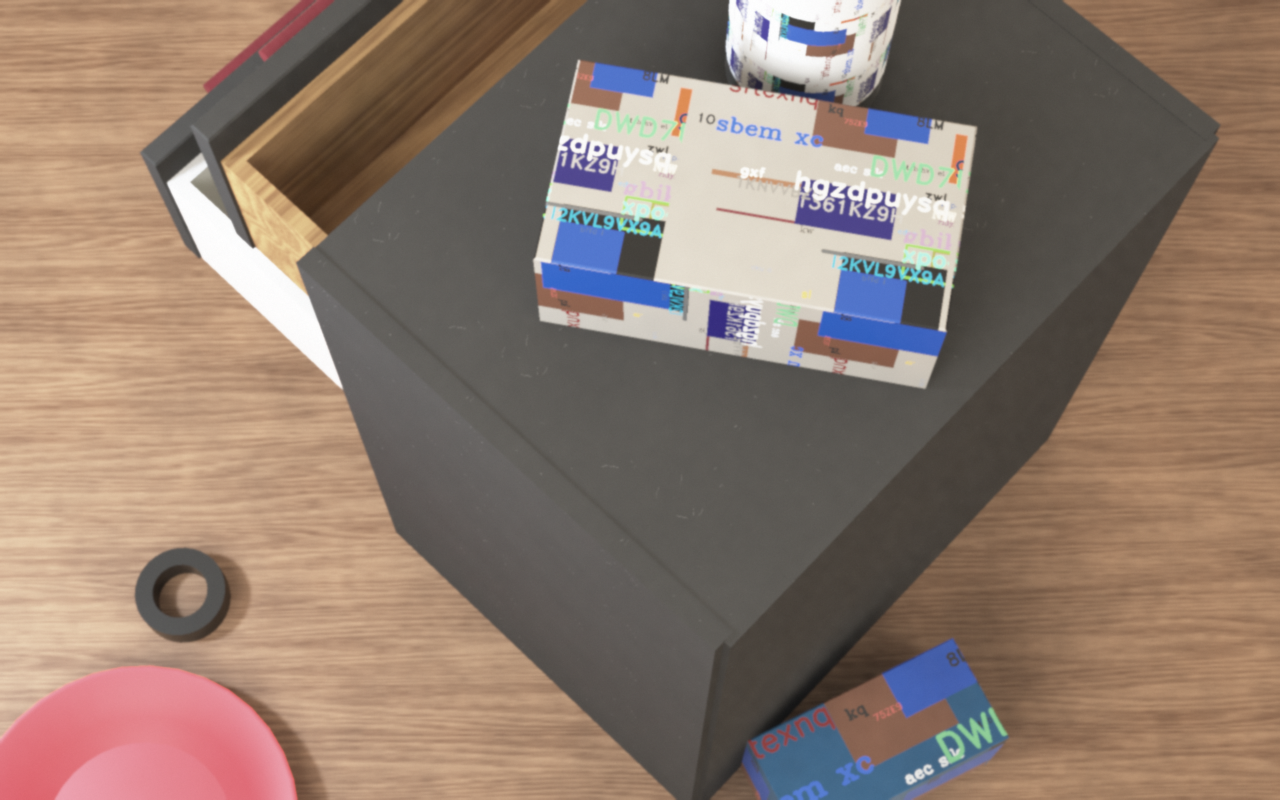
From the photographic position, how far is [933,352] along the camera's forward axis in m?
0.830

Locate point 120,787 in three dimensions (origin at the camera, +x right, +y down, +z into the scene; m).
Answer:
(-0.298, 0.222, 1.204)

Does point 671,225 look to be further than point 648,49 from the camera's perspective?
No

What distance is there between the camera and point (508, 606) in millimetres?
1145

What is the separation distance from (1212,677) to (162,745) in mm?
613

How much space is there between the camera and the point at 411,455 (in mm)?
1022

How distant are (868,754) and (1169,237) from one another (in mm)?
412

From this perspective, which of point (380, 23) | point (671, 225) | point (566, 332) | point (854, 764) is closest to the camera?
point (671, 225)

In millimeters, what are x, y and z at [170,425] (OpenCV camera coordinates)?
(-287, 16, 1284)

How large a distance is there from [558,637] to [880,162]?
36.8 centimetres

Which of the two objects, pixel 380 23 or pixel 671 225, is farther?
pixel 380 23

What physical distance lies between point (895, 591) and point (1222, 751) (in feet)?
0.701

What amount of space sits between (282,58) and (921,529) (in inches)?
15.76

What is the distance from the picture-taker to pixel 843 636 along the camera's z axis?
3.772ft

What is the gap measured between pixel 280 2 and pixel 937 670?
24.41 inches

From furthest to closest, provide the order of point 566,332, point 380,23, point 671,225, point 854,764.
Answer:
point 854,764 > point 380,23 > point 566,332 > point 671,225

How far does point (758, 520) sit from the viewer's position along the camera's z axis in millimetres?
848

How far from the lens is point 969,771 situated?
1.203 metres

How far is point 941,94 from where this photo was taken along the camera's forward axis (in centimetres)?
91.5

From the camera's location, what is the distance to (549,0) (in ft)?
3.522

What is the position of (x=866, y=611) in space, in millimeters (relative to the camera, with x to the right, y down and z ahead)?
(124, 116, 1152)

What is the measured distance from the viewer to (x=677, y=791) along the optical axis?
1.180 metres

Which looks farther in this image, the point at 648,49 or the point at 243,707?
the point at 243,707
